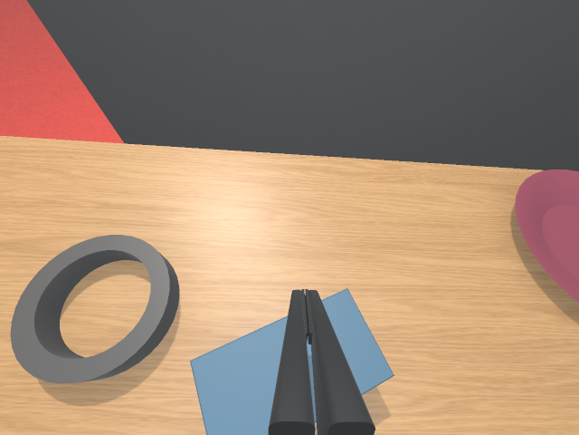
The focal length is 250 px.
### What distance is the spot at pixel [147, 19] from the camera at, in mm?
Close to 431 mm.

### What's the distance to the box at [254, 364] from the camera position, in mm?
It's 152 mm away.

### Find the distance between the spot at pixel [88, 92] and the box at [254, 364]. In mm, please.
approx 1844 mm

### Which is nearest the camera out of the spot at pixel [289, 125] and the spot at pixel [37, 332]?
The spot at pixel [37, 332], by the look of it.

### How far into the scene is the spot at pixel [142, 133], counting from the camera, in mm?
Roughly 655 mm.

### Find the difference in distance from the camera, the spot at pixel [88, 92] versus the spot at pixel [182, 315]. In mm, please.
I'd say 1196 mm.

### What's the distance from my viewpoint to the spot at pixel [385, 326], in mm?
Roughly 210 mm.

### In the actual world, the spot at pixel [37, 332] is how far from the spot at pixel [182, 315], in mm?
approx 91 mm

